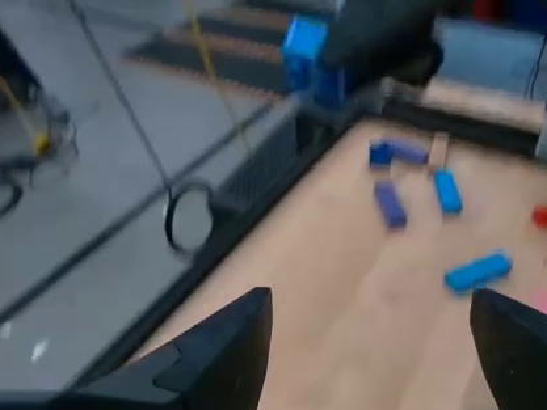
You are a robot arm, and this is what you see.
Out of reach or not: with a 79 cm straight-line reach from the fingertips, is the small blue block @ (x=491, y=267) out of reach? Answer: No.
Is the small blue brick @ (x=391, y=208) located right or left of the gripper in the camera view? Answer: Right.
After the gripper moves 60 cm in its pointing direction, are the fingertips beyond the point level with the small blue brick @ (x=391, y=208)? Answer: Yes.
